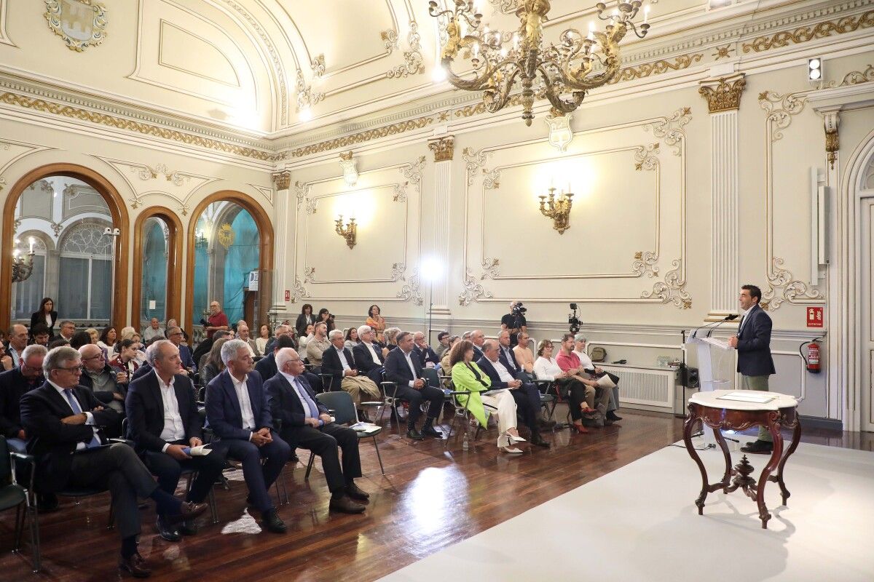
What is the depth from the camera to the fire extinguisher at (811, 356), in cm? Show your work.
Edges: (813, 338), (814, 374)
Actual span across the view ~ 37.7 cm
Apparent span = sqrt((814 - 813)**2 + (374 - 338)**2) = 36 px
Focal length ~ 620 px
Depth = focal length * actual span / apparent span = 620 * 37.7 / 36 = 649.3 cm
